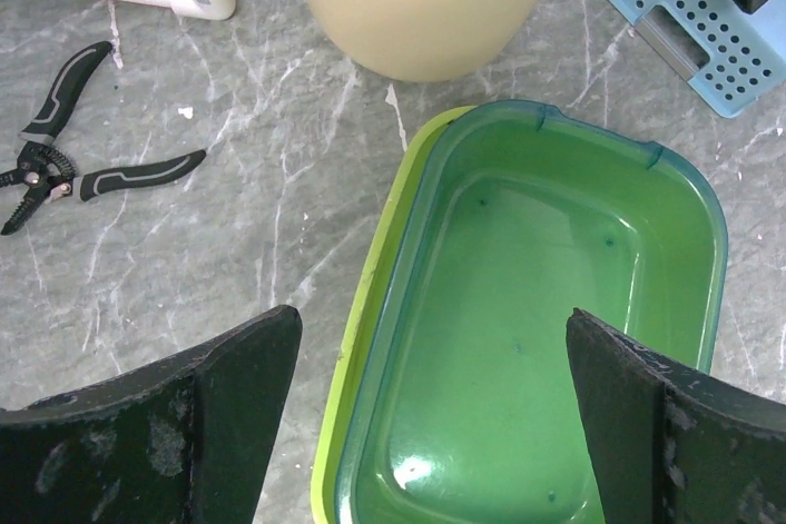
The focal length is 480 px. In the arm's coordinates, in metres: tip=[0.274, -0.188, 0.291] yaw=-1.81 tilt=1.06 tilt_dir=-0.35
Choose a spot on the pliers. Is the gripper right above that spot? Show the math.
Pliers: at (43, 170)
Where the gripper would land: (387, 328)
Offset right in the image ≈ -0.273 m
Offset up in the image ≈ 0.123 m
Image right, in the arm's axes = (cos(yaw), sin(yaw)) = (cos(-1.81), sin(-1.81)) = (-0.237, -0.972)
Image up, in the arm's axes = (-sin(yaw), cos(yaw)) = (0.972, -0.237)
Move = offset right × image right + offset up × image up = -0.273 × (-0.237, -0.972) + 0.123 × (0.972, -0.237) = (0.184, 0.236) m
Target = tip + move = (0.274, -0.188) + (0.184, 0.236) = (0.458, 0.048) m
Length of the move = √(0.184² + 0.236²) = 0.299 m
Lined up (within 0.02 m)? 0.299 ≥ 0.02, so no
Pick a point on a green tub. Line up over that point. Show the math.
Green tub: at (551, 217)
Where the gripper would land: (387, 328)
Offset right in the image ≈ 0.155 m
Offset up in the image ≈ 0.107 m
Image right, in the arm's axes = (cos(yaw), sin(yaw)) = (cos(-1.81), sin(-1.81)) = (-0.237, -0.972)
Image up, in the arm's axes = (-sin(yaw), cos(yaw)) = (0.972, -0.237)
Move = offset right × image right + offset up × image up = 0.155 × (-0.237, -0.972) + 0.107 × (0.972, -0.237) = (0.067, -0.176) m
Target = tip + move = (0.274, -0.188) + (0.067, -0.176) = (0.341, -0.364) m
Length of the move = √(0.067² + (-0.176)²) = 0.188 m
Lined up to begin with (within 0.02 m)? 0.188 ≥ 0.02, so no
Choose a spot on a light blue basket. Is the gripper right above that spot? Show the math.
Light blue basket: at (758, 45)
Where the gripper would land: (387, 328)
Offset right in the image ≈ 0.313 m
Offset up in the image ≈ 0.248 m
Image right, in the arm's axes = (cos(yaw), sin(yaw)) = (cos(-1.81), sin(-1.81)) = (-0.237, -0.972)
Image up, in the arm's axes = (-sin(yaw), cos(yaw)) = (0.972, -0.237)
Move = offset right × image right + offset up × image up = 0.313 × (-0.237, -0.972) + 0.248 × (0.972, -0.237) = (0.167, -0.363) m
Target = tip + move = (0.274, -0.188) + (0.167, -0.363) = (0.441, -0.551) m
Length of the move = √(0.167² + (-0.363)²) = 0.400 m
Lined up (within 0.02 m)? 0.400 ≥ 0.02, so no
